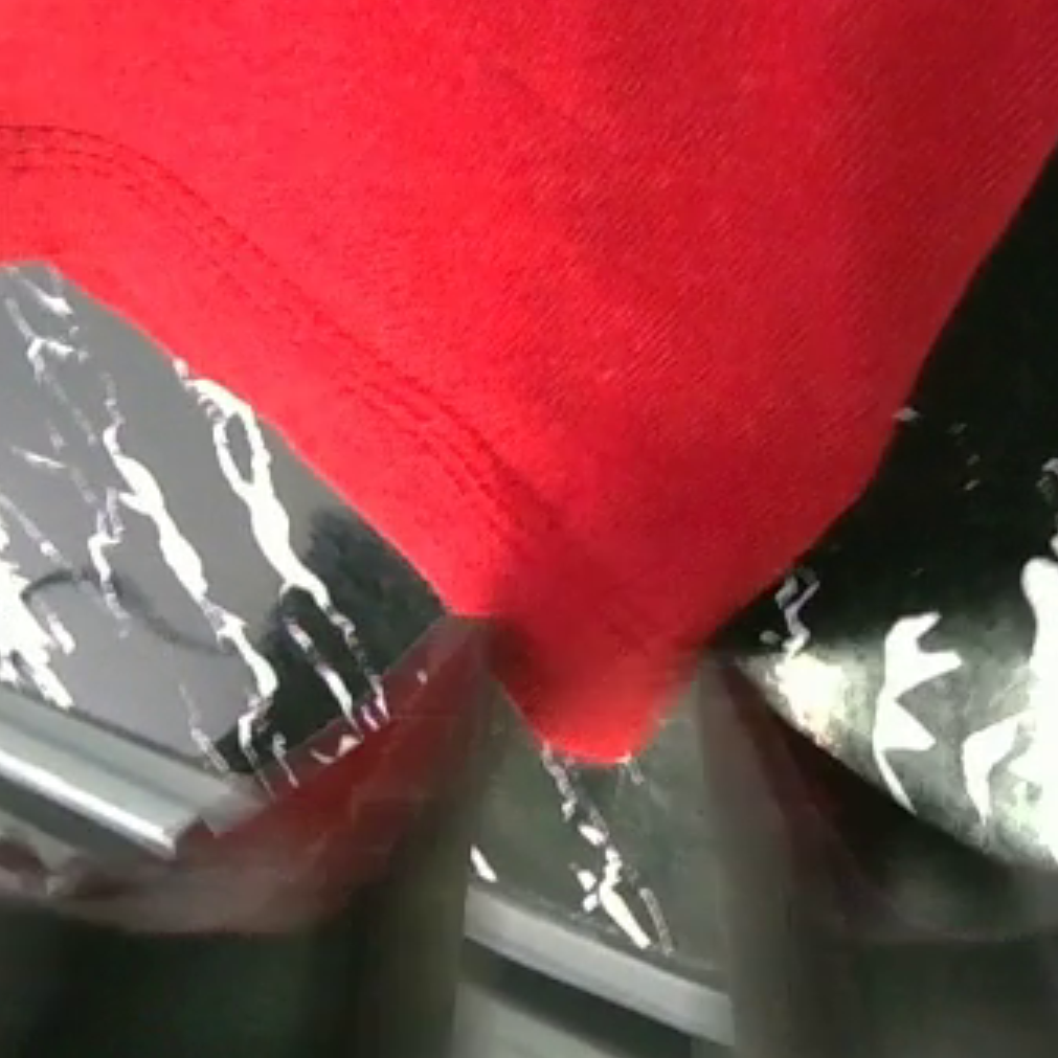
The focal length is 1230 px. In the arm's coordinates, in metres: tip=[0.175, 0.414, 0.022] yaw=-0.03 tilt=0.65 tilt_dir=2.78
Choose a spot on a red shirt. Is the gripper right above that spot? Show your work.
Red shirt: pixel (560, 105)
Going straight down, the gripper lands at: (588, 653)
Gap right in the image ≈ -0.005 m
Gap up in the image ≈ 0.065 m
Image right, in the arm's axes = (cos(yaw), sin(yaw)) = (cos(-0.03), sin(-0.03)) = (1.000, -0.030)
Image up, in the arm's axes = (-sin(yaw), cos(yaw)) = (0.030, 1.000)
Move = gap right × image right + gap up × image up = -0.005 × (1.000, -0.030) + 0.065 × (0.030, 1.000) = (-0.003, 0.065) m
Goal = tip + move = (0.175, 0.414) + (-0.003, 0.065) = (0.172, 0.479) m
Distance to move = √((-0.003)² + 0.065²) = 0.065 m
Lined up (within 0.02 m)? 0.065 ≥ 0.02, so no
